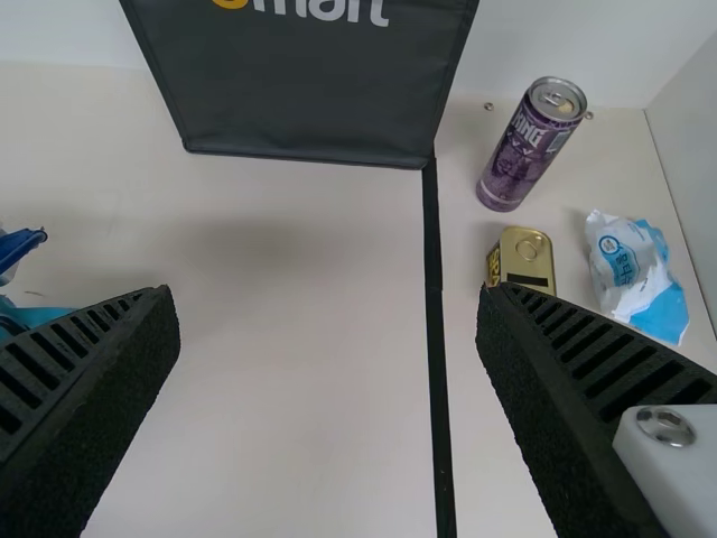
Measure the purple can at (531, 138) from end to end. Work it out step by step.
Real size ≈ 15.4 cm
Endpoints: (487, 205), (569, 82)
Apparent size = √((569 - 487)² + (205 - 82)²) = 148 px
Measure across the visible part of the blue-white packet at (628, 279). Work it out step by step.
Real size ≈ 7.6 cm
Endpoints: (594, 288), (668, 269)
Apparent size = √((668 - 594)² + (288 - 269)²) = 76 px
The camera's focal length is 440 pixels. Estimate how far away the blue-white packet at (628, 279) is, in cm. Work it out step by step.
Distance = focal length × real size / apparent size = 440 × 7.6 / 76 = 44.0 cm
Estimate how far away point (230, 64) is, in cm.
41.7
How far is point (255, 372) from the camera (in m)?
0.422
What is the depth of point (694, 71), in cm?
53.7
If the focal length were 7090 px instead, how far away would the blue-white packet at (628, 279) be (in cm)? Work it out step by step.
Distance = focal length × real size / apparent size = 7090 × 7.6 / 76 = 709.0 cm
